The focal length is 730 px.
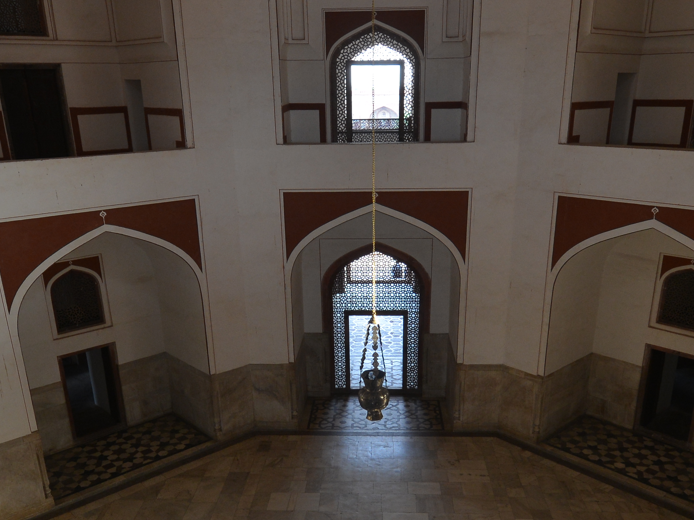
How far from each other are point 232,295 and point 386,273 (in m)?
2.38

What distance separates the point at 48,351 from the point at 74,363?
675mm

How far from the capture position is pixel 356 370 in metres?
9.79

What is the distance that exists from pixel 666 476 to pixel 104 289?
6.65 meters

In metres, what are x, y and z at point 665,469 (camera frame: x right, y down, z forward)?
(3.46, 2.29, 7.75)

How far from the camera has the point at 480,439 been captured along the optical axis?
27.7 ft

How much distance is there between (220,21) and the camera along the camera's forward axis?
7.49 meters

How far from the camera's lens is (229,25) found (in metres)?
7.52

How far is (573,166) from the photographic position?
290 inches

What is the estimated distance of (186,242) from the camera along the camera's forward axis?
7.79m

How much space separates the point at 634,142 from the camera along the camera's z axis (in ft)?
27.4

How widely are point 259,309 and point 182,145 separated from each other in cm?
197

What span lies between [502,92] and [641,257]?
102 inches

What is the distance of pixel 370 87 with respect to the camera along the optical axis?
889 cm

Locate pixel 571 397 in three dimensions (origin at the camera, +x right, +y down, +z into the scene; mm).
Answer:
(2764, 1706, 8864)

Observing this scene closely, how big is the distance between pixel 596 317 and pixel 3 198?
6662 millimetres

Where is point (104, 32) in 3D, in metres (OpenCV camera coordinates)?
(-2.64, -2.43, 8.31)

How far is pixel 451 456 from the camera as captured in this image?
805 cm
